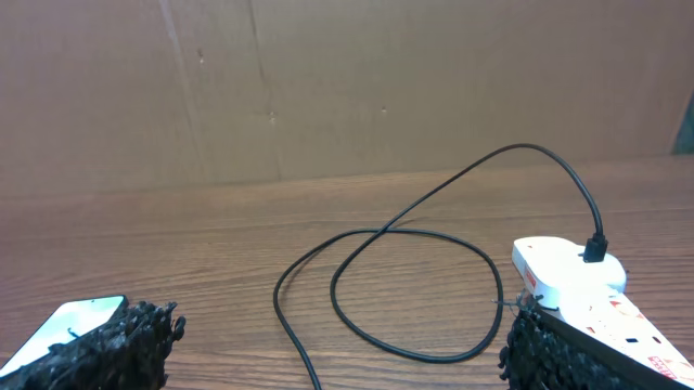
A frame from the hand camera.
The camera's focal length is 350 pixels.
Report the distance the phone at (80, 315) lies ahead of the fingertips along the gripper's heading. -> ~0.206 metres
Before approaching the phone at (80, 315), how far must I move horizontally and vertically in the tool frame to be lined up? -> left: 0.278 metres and down: 0.198 metres
